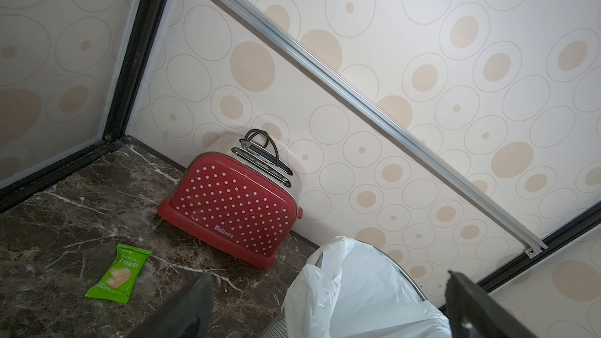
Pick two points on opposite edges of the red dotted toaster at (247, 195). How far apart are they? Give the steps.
Actual size ≈ 24.1 cm
Endpoints: (192, 161), (293, 223)
Size in the image = √((293 - 192)² + (223 - 161)²) = 119 px
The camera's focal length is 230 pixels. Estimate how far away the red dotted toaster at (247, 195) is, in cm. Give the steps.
Distance from the camera = focal length · actual size / size in the image = 230 · 24.1 / 119 = 46.6 cm
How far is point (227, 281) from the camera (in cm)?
49.7
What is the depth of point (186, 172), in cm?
47.4
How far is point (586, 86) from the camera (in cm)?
54.9
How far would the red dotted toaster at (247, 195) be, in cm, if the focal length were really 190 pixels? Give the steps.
Distance from the camera = focal length · actual size / size in the image = 190 · 24.1 / 119 = 38.5 cm
